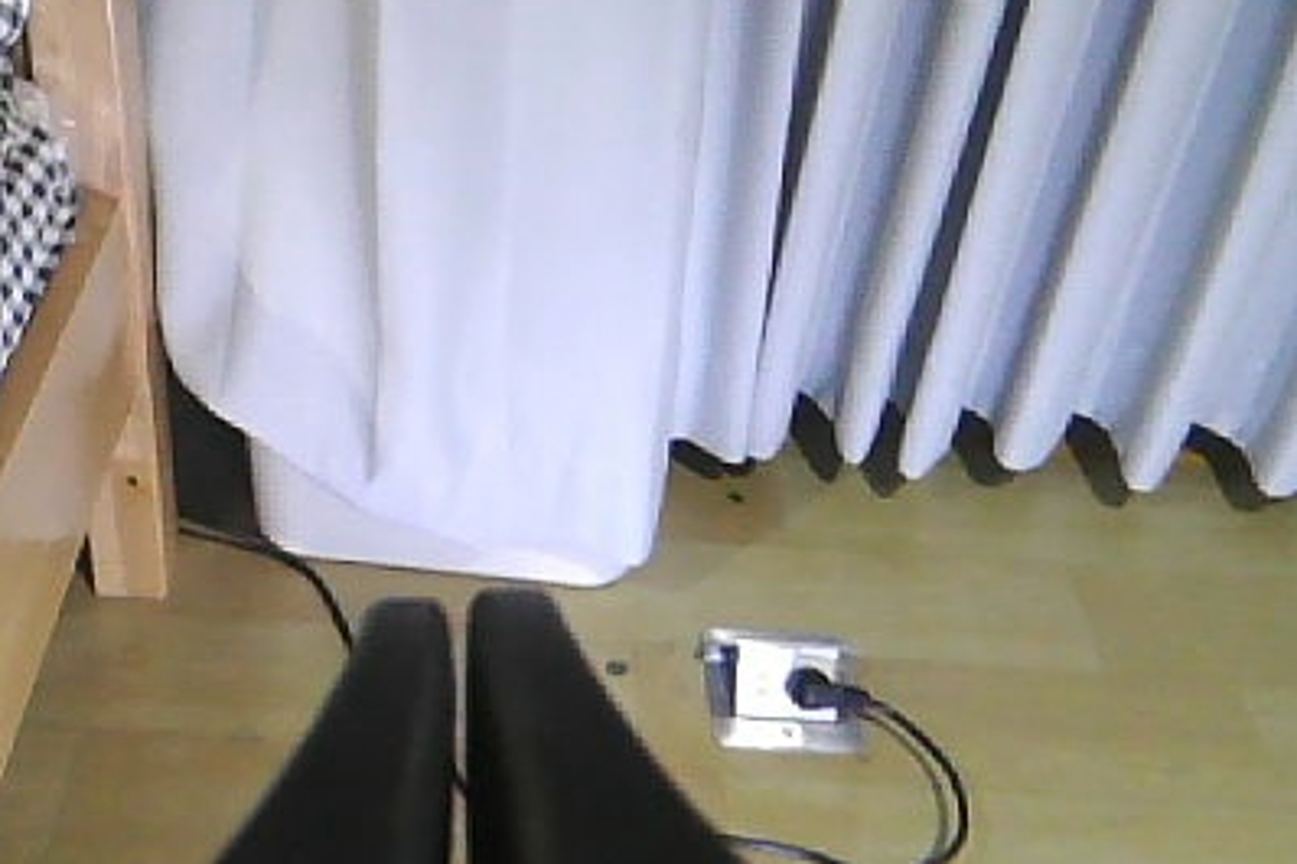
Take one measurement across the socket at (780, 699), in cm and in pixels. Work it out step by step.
Real size ≈ 9.2 cm
Edges: (780, 634), (780, 748)
Apparent size = 748 − 634 = 114 px
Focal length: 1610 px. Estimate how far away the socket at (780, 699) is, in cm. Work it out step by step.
Depth = focal length × real size ÷ apparent size = 1610 × 9.2 ÷ 114 = 129.9 cm
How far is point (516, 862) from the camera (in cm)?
8.6
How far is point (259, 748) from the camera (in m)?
1.272
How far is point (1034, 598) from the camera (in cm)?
145.2
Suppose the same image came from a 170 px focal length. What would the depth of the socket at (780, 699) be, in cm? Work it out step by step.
Depth = focal length × real size ÷ apparent size = 170 × 9.2 ÷ 114 = 13.7 cm
